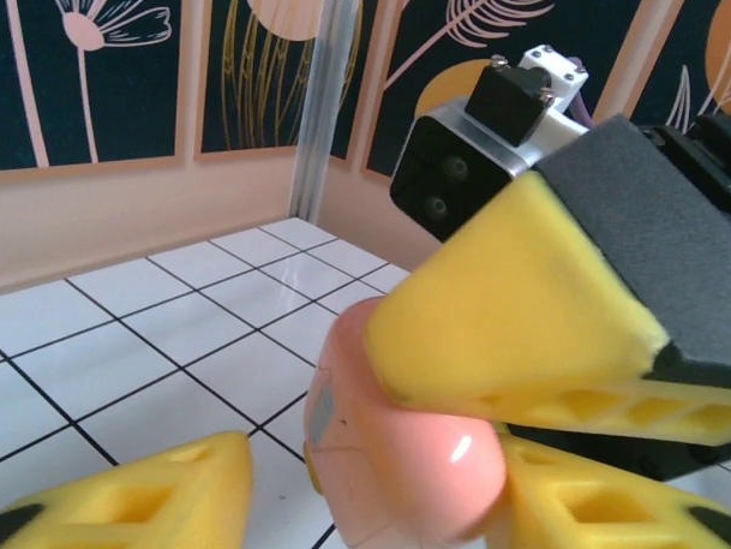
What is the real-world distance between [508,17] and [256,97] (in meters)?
0.367

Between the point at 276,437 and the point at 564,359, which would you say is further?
the point at 276,437

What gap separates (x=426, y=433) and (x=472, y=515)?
13 mm

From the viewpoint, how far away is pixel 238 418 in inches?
15.59

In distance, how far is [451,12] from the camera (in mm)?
673

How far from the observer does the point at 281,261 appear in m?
0.671

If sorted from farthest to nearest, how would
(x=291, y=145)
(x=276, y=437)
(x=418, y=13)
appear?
(x=291, y=145) → (x=418, y=13) → (x=276, y=437)

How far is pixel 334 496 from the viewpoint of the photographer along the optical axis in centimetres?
8.8

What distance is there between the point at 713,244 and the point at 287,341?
46.3cm

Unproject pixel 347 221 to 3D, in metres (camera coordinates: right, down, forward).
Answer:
(-0.033, -0.094, 0.855)

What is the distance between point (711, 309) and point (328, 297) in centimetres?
55.6

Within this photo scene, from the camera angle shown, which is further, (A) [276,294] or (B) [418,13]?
(B) [418,13]

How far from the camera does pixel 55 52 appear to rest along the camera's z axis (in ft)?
1.507

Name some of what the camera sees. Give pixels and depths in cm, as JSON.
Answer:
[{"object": "case", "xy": [394, 460], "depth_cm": 7.0}]

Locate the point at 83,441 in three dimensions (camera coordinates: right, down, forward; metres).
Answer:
(-0.208, 0.123, 0.340)

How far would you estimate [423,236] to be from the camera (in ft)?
2.570

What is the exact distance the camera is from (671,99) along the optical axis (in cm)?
56.7

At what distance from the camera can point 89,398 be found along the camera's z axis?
37.7 cm
